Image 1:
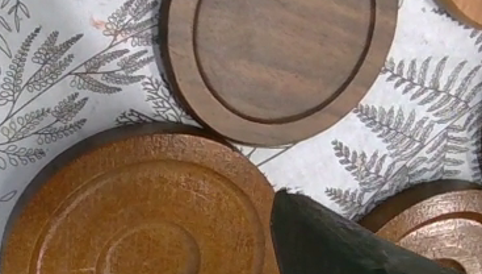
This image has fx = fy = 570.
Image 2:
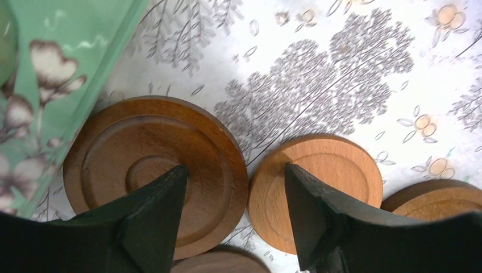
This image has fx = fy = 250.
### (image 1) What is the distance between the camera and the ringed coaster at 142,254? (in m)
0.210

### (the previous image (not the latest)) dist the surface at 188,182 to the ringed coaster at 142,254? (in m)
0.034

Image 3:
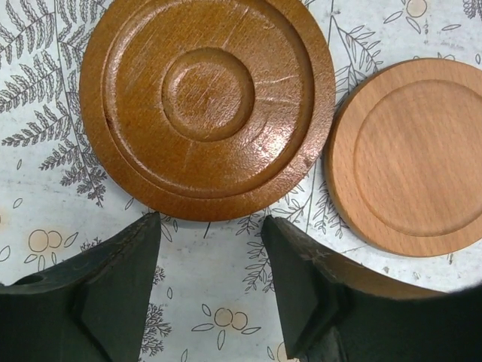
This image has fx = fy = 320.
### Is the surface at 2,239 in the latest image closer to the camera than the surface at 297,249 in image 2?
no

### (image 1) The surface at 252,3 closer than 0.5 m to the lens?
yes

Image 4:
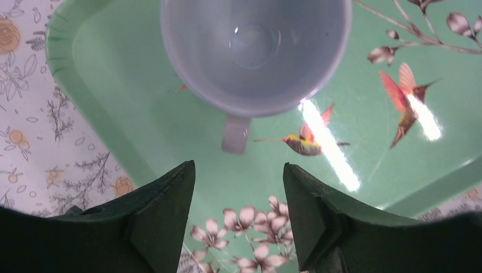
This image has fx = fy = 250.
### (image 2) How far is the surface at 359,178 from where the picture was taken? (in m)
0.158

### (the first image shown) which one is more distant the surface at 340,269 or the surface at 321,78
surface at 321,78

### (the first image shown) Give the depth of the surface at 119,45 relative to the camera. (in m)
0.187

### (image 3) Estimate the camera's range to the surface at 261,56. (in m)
0.141

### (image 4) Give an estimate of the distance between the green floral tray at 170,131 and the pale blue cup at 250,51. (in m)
0.098

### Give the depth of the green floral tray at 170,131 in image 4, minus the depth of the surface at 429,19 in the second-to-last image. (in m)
0.065

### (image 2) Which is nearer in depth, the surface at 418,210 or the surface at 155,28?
surface at 155,28

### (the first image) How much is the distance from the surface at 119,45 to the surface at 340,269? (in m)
0.113

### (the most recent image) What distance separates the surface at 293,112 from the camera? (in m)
0.214

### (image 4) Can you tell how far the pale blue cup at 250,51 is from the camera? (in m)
0.203

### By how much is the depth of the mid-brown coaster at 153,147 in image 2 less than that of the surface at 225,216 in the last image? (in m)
0.093

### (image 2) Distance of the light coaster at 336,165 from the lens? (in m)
0.154

